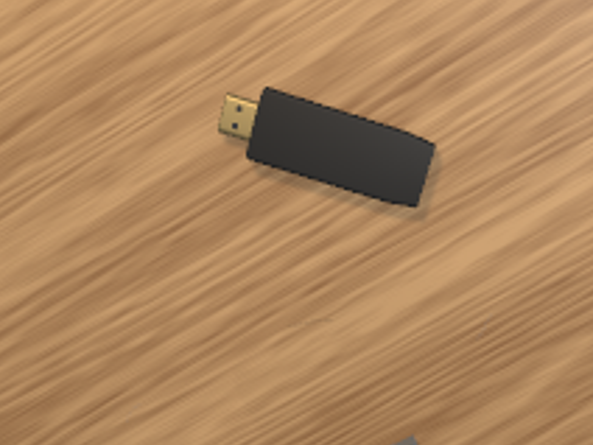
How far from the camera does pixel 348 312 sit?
8.21 inches

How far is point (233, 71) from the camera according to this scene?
0.672ft

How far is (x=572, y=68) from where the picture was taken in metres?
0.20

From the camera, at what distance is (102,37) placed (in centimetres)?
20.8

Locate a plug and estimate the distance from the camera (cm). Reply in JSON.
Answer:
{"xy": [331, 146], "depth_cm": 19.9}

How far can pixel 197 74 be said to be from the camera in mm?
206

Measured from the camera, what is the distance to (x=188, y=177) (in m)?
0.21
